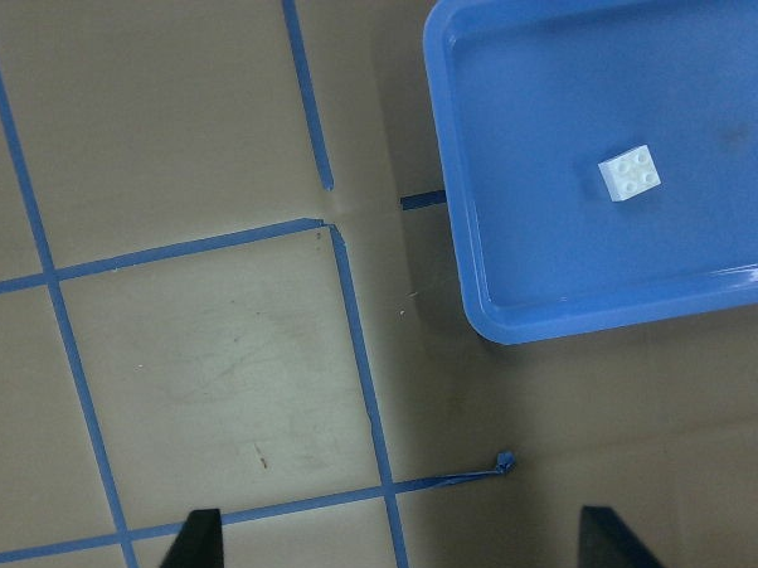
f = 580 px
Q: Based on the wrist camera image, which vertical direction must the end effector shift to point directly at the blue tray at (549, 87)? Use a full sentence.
To line up on the blue tray, the camera view shows the gripper should go up.
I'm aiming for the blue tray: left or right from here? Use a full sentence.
To reach the blue tray, the hand has to go right.
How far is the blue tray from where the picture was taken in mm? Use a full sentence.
The z-distance from the camera to the blue tray is 455 millimetres.
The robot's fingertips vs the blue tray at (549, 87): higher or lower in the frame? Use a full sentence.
In the frame, the robot's fingertips appear lower than the blue tray at (549, 87).
